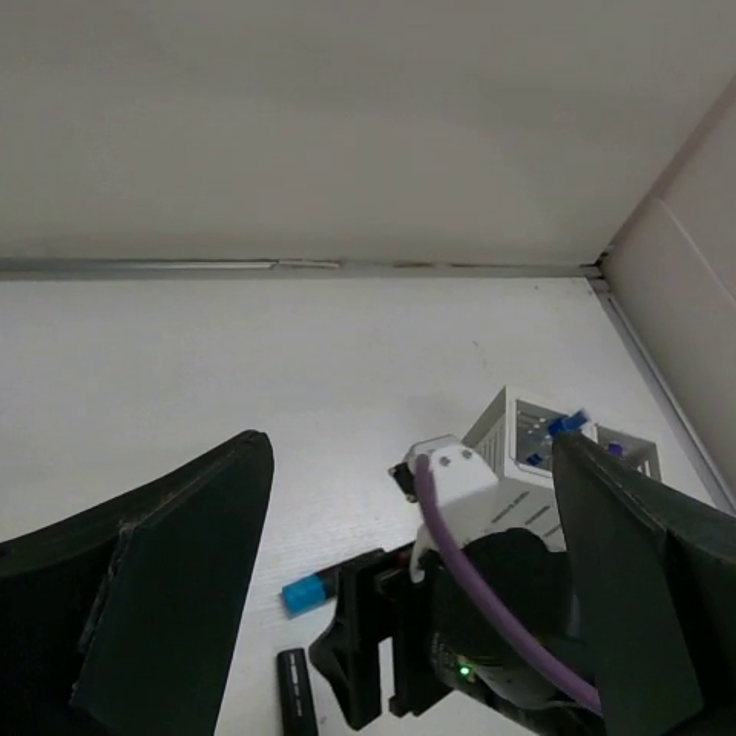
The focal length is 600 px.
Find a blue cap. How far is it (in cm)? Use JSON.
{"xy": [304, 594], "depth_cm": 53.4}
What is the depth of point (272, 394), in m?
0.654
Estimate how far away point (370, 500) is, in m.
0.625
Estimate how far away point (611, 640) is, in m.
0.103
